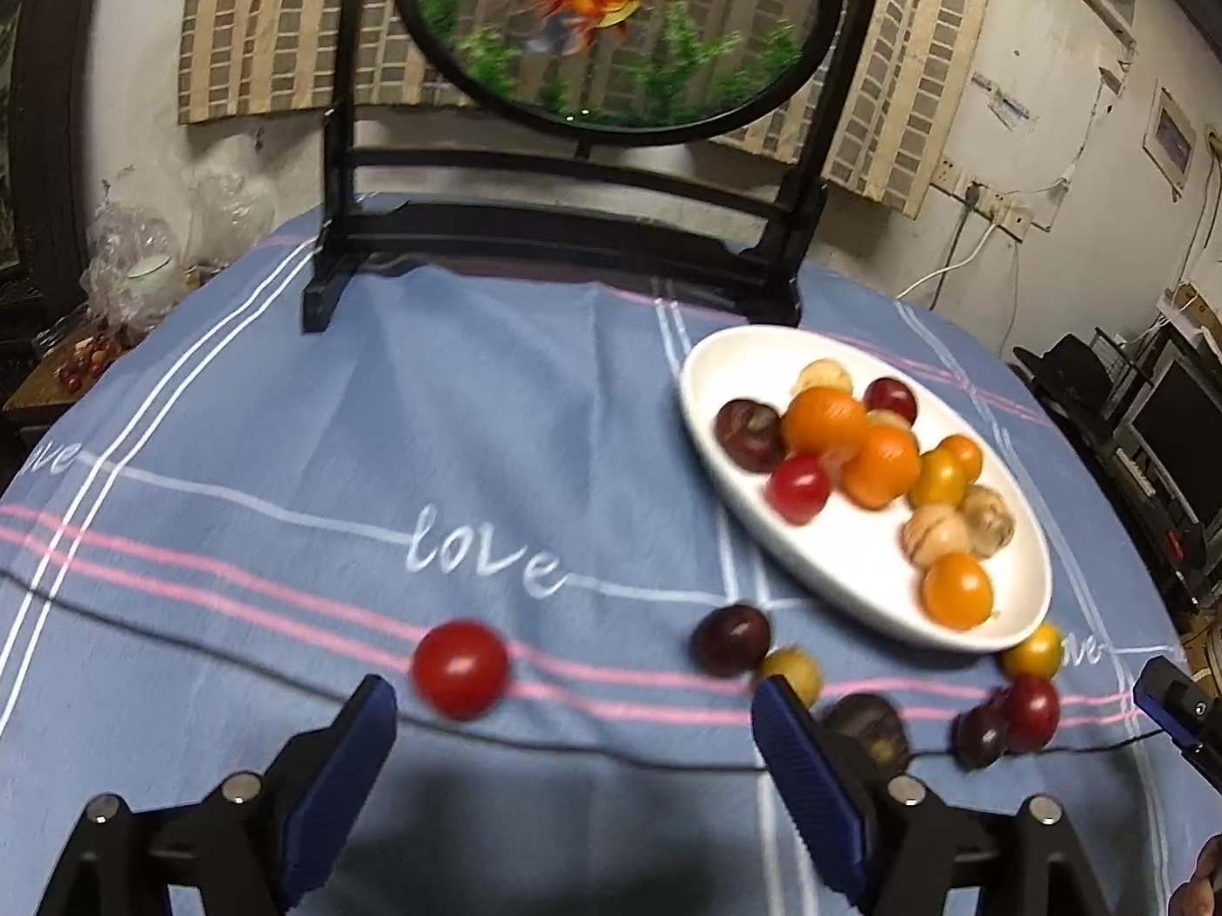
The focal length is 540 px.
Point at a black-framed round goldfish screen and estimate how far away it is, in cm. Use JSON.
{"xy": [573, 244], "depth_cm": 35.4}
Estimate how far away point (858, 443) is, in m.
0.231
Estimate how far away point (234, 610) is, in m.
0.166
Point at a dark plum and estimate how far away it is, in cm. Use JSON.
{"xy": [732, 639], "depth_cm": 18.2}
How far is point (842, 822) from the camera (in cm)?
6.8
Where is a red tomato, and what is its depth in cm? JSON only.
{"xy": [461, 670], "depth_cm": 15.4}
